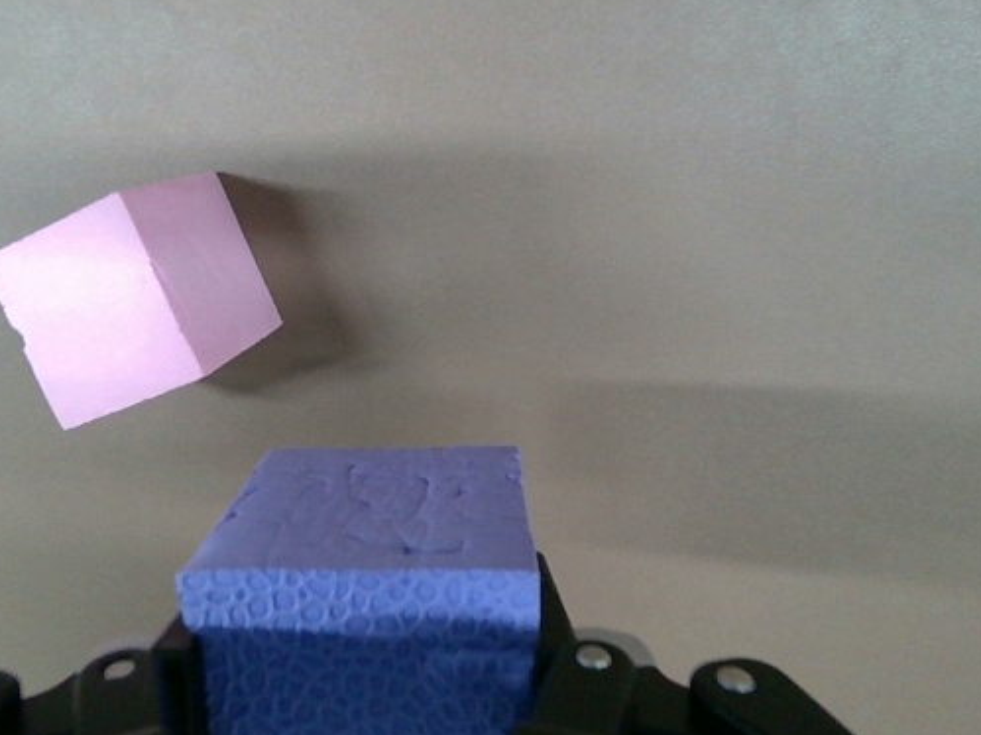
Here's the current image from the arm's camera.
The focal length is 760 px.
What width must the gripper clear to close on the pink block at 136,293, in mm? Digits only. 82
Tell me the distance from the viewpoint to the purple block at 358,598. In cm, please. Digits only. 11.6
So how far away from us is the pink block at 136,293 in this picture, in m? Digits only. 0.232
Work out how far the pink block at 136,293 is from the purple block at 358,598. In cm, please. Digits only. 14.9
